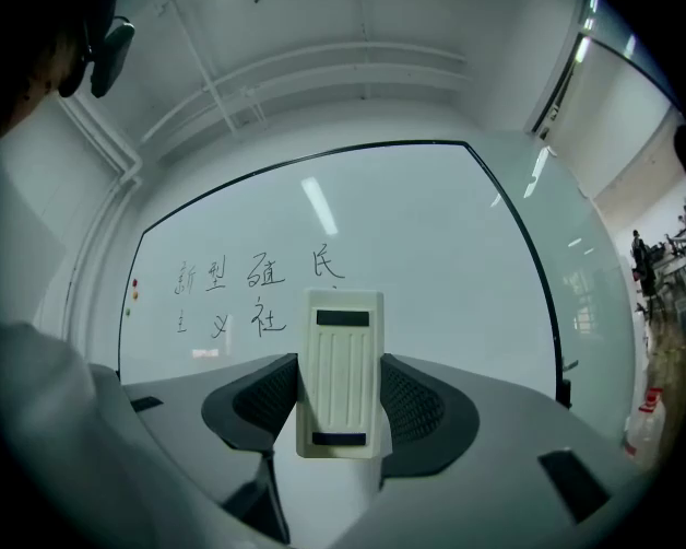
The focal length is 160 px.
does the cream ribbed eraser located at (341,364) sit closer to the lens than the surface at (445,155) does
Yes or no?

yes

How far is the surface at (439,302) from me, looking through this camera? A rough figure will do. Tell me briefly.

The surface at (439,302) sits about 20 cm away.

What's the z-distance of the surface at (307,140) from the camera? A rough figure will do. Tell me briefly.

97 cm, roughly.

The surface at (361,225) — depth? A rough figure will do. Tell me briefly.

The surface at (361,225) sits about 26 cm away.

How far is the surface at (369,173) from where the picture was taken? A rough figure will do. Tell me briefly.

29 cm.

